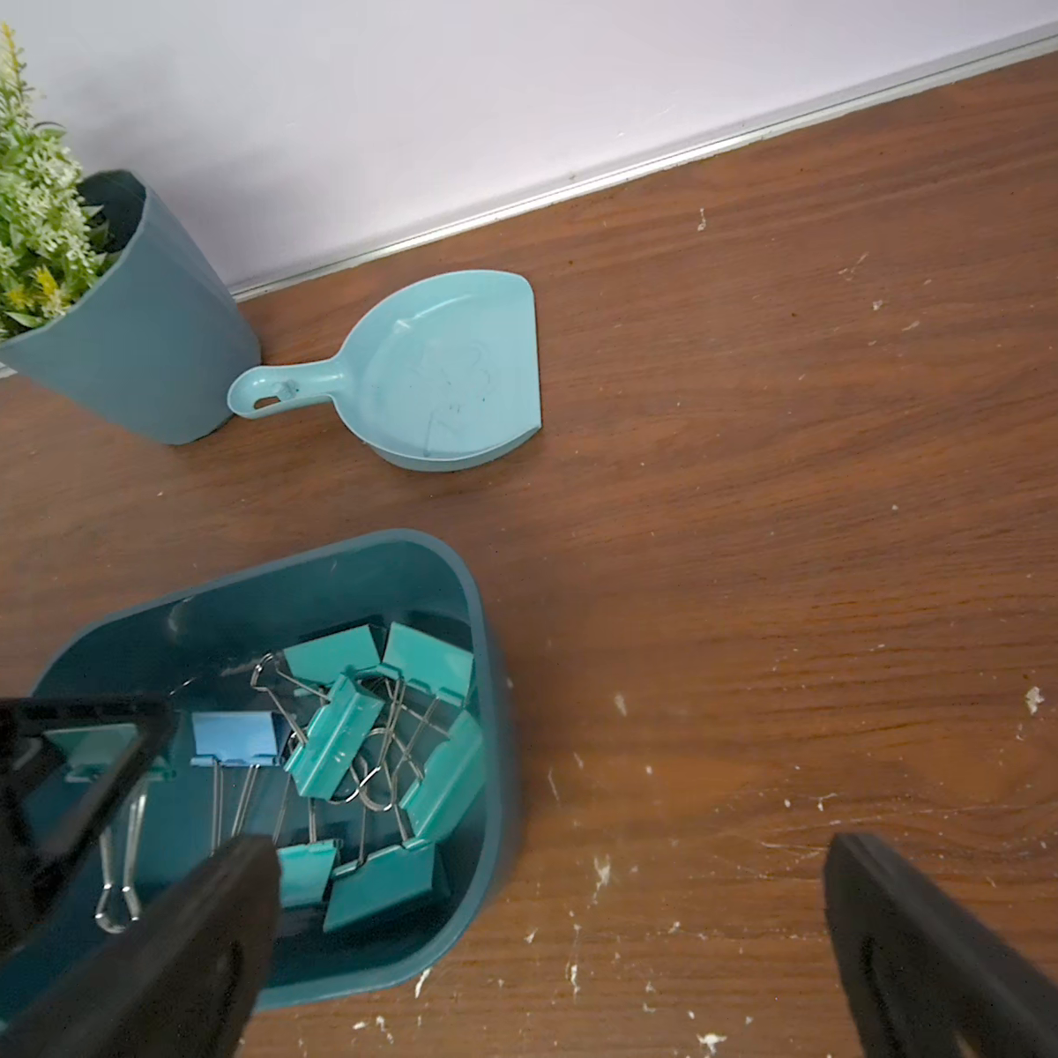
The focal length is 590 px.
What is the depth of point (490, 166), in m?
0.445
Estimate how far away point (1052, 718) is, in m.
0.237
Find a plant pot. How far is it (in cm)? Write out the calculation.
Location: (143, 354)
Endpoints: (93, 412), (189, 237)
Apparent span = √((189 - 93)² + (412 - 237)²) = 200 px
Actual span ≈ 12.1 cm
Depth = focal length · actual span / apparent span = 590 · 12.1 / 200 = 35.7 cm
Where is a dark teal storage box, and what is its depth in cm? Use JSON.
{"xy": [384, 578], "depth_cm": 30.0}
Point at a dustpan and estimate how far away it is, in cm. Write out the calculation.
Location: (431, 376)
Endpoints: (231, 386), (537, 365)
Apparent span = √((537 - 231)² + (386 - 365)²) = 307 px
Actual span ≈ 21.0 cm
Depth = focal length · actual span / apparent span = 590 · 21.0 / 307 = 40.4 cm
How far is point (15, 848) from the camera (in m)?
0.166
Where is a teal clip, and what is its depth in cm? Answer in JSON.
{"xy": [337, 733], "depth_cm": 29.3}
